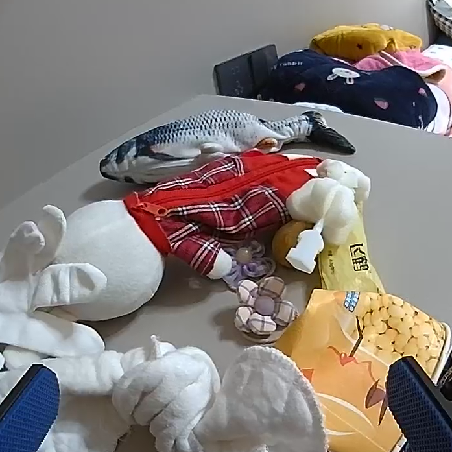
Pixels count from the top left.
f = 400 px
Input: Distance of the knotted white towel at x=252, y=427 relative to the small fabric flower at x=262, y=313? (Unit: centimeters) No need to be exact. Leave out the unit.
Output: 9
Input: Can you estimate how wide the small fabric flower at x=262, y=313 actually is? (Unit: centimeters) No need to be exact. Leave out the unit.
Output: 4
